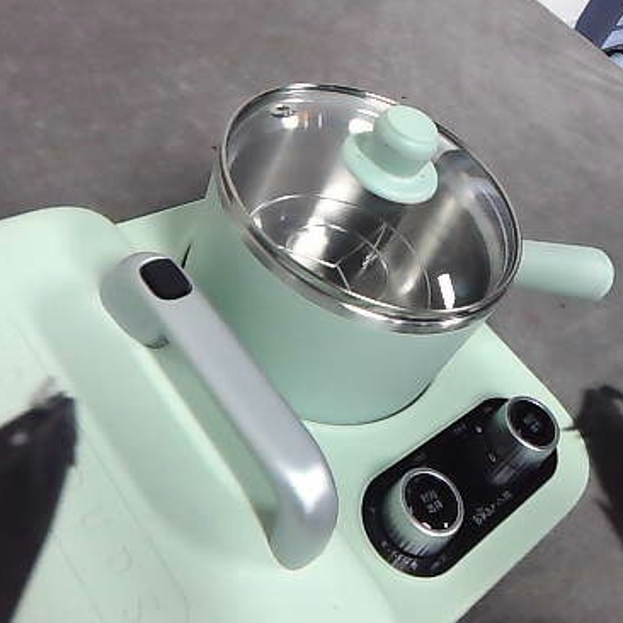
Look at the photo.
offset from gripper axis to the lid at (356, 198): right 1.0 cm; down 4.6 cm
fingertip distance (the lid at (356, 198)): 25.6 cm
